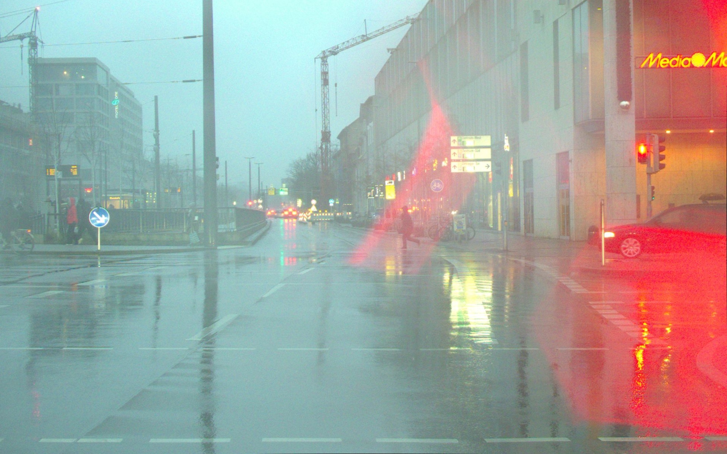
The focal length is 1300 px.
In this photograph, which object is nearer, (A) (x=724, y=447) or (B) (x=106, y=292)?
(A) (x=724, y=447)

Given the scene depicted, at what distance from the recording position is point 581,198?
51389mm

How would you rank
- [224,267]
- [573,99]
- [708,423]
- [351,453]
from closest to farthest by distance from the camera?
[351,453]
[708,423]
[224,267]
[573,99]

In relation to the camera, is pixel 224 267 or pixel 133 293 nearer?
pixel 133 293

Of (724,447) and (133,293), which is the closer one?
(724,447)

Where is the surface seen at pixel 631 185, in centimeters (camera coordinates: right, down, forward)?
(939, -126, 4507)

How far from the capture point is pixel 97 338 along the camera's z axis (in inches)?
1541

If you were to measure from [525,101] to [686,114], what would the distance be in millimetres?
9606

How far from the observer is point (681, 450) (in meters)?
8.05

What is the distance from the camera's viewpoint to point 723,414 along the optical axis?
936cm

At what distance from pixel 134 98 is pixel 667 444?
108ft

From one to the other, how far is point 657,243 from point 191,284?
14.1 m

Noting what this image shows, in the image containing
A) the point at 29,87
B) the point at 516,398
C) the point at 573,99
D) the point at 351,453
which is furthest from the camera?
the point at 516,398

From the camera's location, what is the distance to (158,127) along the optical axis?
39.6m

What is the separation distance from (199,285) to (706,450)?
106ft

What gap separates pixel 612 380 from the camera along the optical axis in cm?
4512

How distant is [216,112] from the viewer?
45677mm

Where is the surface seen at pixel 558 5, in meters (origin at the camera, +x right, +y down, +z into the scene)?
(8.44, -9.20, 55.49)

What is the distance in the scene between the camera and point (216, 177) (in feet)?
149

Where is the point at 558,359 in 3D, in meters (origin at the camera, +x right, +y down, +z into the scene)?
(8.56, 5.91, 56.26)

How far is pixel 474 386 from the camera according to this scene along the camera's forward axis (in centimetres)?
5649

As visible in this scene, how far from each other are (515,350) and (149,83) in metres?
20.6

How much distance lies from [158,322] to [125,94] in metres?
6.97
